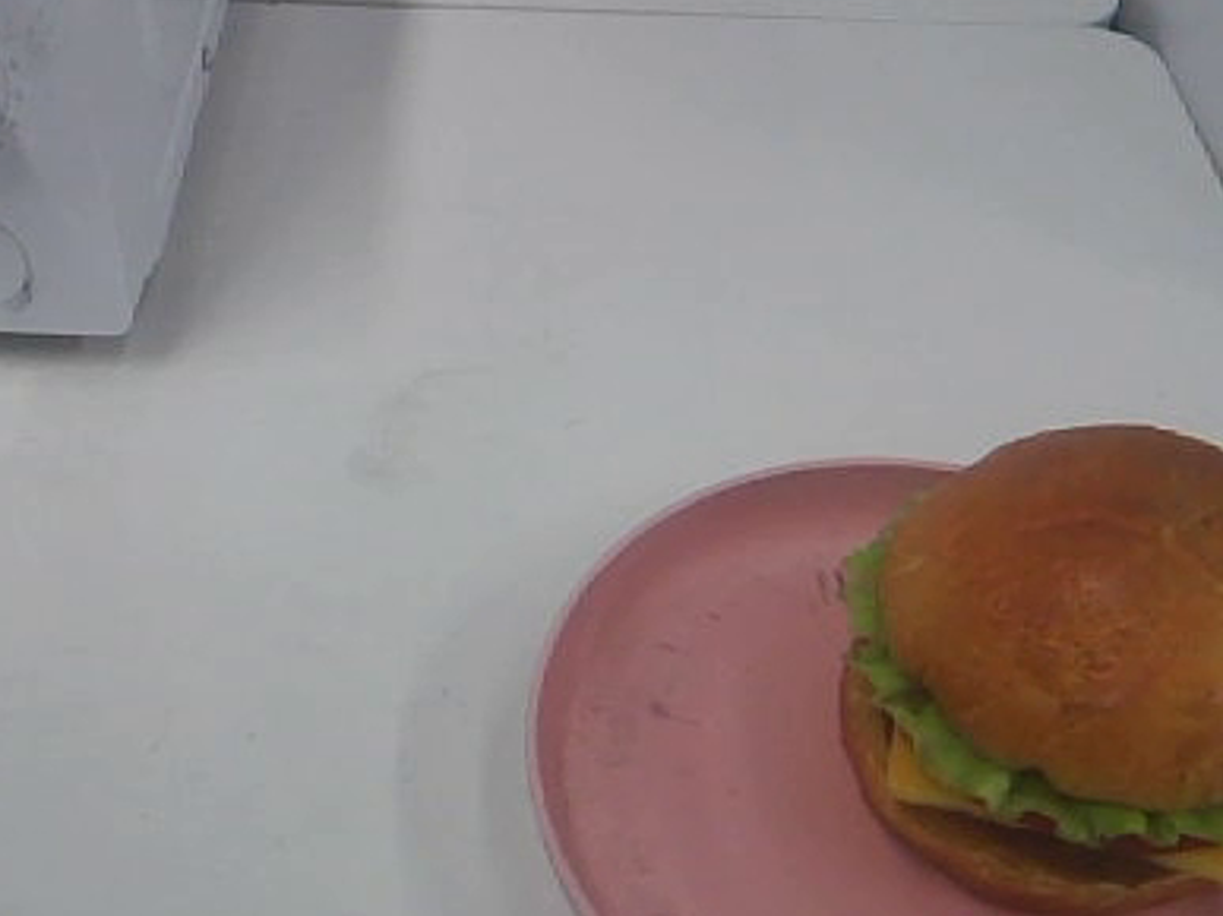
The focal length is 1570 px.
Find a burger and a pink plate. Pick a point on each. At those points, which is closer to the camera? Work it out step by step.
Burger: pixel (1104, 674), depth ≈ 33.3 cm
Pink plate: pixel (737, 882), depth ≈ 40.3 cm
Compare the depths: 33.3 < 40.3
Closer: burger
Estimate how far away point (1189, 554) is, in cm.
33.6
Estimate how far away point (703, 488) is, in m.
0.502
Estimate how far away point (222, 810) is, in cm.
42.2
